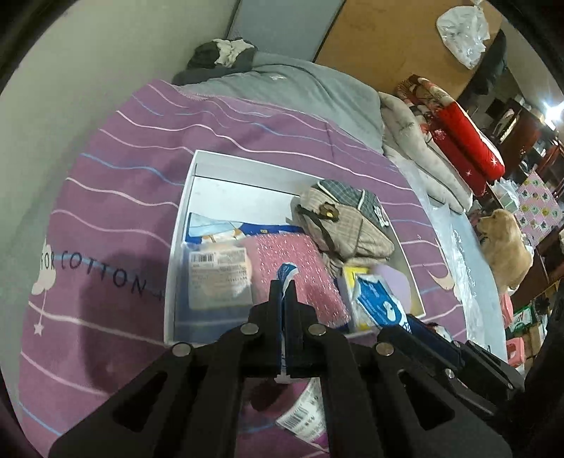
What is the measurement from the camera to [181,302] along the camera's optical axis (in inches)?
5.60

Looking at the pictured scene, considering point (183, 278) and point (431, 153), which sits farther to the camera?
point (431, 153)

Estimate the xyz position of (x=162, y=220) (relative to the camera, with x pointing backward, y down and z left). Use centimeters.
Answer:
(-17.3, -1.1, 10.4)

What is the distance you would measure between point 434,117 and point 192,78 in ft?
2.65

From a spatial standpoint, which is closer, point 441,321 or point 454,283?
point 441,321

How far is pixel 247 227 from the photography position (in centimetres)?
22.1

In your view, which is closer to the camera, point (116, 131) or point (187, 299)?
point (187, 299)

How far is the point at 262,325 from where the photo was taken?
8.5 centimetres

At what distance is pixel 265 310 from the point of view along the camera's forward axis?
0.09 m

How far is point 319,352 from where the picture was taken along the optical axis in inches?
2.79

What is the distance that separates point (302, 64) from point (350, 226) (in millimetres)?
715

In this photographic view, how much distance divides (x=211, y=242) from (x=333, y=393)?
0.16 m

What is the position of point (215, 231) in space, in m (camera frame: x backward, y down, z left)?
(-0.201, -0.001, 0.060)

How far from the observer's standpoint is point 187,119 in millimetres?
246

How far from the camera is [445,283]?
0.909 ft

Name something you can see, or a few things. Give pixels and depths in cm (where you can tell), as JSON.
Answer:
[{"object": "white label", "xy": [216, 278], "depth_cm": 15.9}, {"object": "clear packet", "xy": [286, 278]}, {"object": "white box", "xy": [183, 225]}, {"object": "purple striped bedspread", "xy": [116, 218], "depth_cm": 14.8}]

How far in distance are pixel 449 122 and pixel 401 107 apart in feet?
0.73

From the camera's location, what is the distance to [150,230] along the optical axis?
0.16 meters
